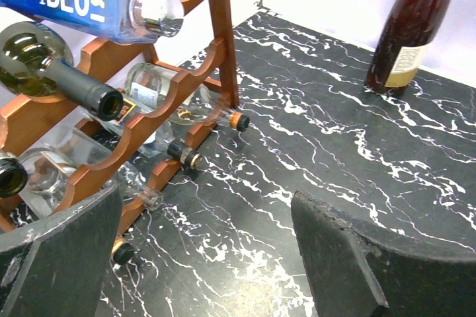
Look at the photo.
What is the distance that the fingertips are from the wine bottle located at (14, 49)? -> around 23.4 centimeters
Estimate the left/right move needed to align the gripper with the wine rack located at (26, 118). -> 15.8 centimeters left
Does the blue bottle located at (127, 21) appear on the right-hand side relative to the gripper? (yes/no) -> no
